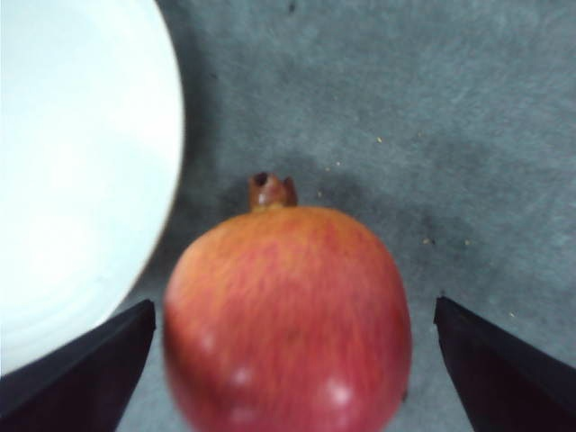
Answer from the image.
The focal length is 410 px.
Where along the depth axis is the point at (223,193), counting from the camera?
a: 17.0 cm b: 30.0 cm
a
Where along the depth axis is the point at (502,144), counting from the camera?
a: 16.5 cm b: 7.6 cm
a
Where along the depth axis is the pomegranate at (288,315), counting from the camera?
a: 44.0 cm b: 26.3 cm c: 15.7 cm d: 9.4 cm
d
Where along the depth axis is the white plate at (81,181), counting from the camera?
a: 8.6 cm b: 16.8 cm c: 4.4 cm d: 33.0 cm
b
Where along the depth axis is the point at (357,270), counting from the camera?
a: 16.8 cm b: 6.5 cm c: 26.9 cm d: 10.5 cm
d
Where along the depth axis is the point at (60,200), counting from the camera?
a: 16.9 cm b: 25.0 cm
a
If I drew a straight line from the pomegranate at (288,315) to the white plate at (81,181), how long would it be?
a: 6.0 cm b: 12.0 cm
b
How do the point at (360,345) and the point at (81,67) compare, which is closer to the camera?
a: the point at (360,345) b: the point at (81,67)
a
